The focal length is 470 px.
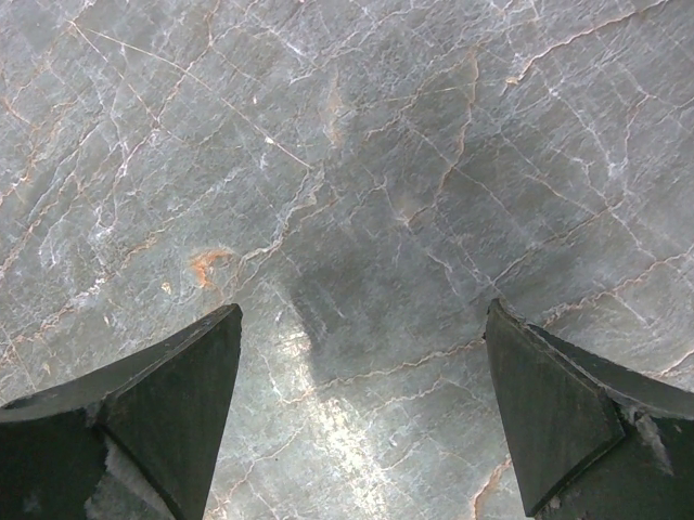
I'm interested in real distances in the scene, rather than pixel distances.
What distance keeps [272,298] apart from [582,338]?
4.32 inches

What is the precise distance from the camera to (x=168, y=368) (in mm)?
96

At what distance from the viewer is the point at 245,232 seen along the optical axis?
18.2 centimetres

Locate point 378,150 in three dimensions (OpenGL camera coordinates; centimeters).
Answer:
(1.2, 3.9, -16.6)

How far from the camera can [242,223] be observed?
182mm

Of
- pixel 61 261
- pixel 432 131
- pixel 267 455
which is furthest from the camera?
pixel 61 261

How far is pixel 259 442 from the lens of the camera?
0.182m

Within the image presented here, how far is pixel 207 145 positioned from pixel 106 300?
0.259 ft

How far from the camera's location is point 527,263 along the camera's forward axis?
0.153 meters

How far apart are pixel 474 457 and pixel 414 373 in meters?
0.035

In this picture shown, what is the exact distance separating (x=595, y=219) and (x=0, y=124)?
9.81 inches

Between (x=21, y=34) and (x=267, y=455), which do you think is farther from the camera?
(x=21, y=34)

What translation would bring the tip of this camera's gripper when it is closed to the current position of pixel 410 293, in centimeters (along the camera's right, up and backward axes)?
(1.7, 0.6, -1.5)

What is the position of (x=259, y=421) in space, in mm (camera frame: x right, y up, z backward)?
(-33, -63, -182)

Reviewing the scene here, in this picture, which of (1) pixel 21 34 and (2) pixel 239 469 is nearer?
(2) pixel 239 469

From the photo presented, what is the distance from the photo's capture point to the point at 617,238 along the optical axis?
0.476 feet

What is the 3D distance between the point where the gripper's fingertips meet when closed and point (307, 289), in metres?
0.033

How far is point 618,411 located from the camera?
69 millimetres

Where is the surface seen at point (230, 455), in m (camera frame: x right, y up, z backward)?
(-0.046, -0.077, -0.186)

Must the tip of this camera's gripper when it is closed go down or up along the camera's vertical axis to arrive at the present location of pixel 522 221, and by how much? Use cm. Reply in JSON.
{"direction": "up", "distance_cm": 3.0}

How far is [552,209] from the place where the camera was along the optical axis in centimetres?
15.0

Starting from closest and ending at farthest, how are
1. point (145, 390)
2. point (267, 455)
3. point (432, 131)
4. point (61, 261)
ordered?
point (145, 390) → point (432, 131) → point (267, 455) → point (61, 261)

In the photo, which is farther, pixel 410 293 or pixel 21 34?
pixel 21 34

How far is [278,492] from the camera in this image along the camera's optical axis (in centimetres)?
18.1

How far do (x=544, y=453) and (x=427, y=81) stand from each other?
0.122 metres

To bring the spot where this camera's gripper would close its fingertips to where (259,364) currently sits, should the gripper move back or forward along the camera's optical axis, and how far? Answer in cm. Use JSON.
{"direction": "forward", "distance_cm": 3.2}

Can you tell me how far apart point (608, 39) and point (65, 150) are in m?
0.214
